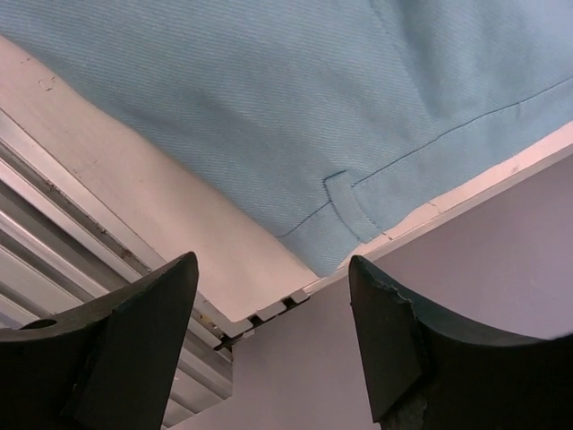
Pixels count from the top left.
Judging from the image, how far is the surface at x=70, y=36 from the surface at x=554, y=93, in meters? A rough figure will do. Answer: 0.22 m
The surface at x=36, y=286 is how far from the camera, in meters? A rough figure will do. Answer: 0.20 m
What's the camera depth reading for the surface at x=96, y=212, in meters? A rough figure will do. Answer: 0.18 m
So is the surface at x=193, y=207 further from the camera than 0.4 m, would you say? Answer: no
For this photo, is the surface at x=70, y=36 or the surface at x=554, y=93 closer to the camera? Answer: the surface at x=70, y=36
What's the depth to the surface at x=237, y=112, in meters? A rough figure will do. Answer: 0.16 m
